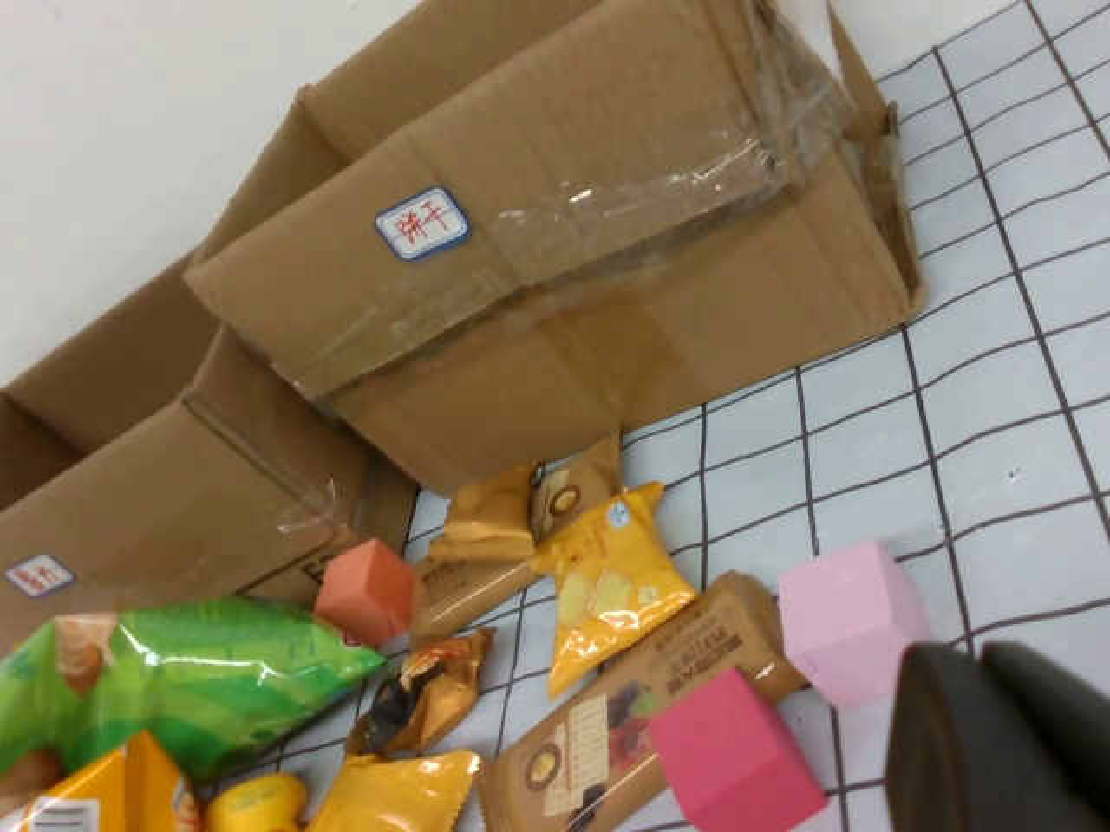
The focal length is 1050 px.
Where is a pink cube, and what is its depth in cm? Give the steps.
Pixel: (850, 623)
Edges: (850, 547), (882, 698)
Apparent size = √((882 − 850)² + (698 − 547)²) = 154 px
Physical size ≈ 5.0 cm
Distance = focal length × physical size / apparent size = 1050 × 5.0 / 154 = 34.1 cm
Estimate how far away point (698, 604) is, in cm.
40.0
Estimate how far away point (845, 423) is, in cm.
43.8
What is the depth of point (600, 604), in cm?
41.9
